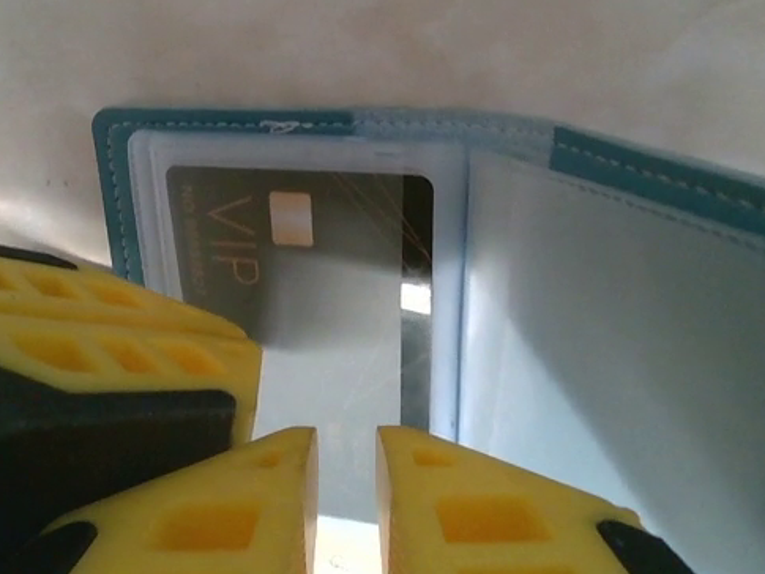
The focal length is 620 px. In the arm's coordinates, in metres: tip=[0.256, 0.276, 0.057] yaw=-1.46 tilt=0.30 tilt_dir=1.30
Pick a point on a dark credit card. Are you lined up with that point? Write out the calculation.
Dark credit card: pixel (295, 262)
Where the gripper would land: (395, 337)
Error right in the picture ≈ -0.021 m
Error up in the picture ≈ 0.014 m
Picture right, in the arm's axes = (cos(yaw), sin(yaw)) = (cos(-1.46), sin(-1.46)) = (0.111, -0.994)
Picture up, in the arm's axes = (-sin(yaw), cos(yaw)) = (0.994, 0.111)
Move = error right · picture right + error up · picture up = -0.021 · (0.111, -0.994) + 0.014 · (0.994, 0.111) = (0.012, 0.022) m
Target = tip + move = (0.256, 0.276) + (0.012, 0.022) = (0.268, 0.298) m
Length of the move = √(0.012² + 0.022²) = 0.025 m
Lined up (within 0.02 m)? 0.025 ≥ 0.02, so no
